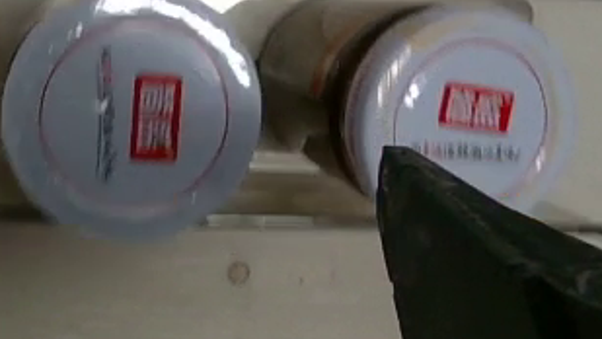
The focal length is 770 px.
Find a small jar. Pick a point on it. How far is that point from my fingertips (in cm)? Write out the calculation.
Where the fingertips would meet: pixel (162, 161), depth ≈ 14.9 cm
Small jar: pixel (133, 92), depth ≈ 17.8 cm
Forward = object depth - fingertip depth = 17.8 - 14.9 = 2.9 cm
Right of the fingertips ≈ -0.8 cm
Down from the fingertips ≈ -1.3 cm
Straight-line distance = sqrt(forward^2 + right^2 + down^2) = sqrt(2.9^2 + (-0.8)^2 + (-1.3)^2) = 3.3 cm
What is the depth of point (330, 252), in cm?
30.3
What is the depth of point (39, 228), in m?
0.28
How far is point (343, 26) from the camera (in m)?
0.23
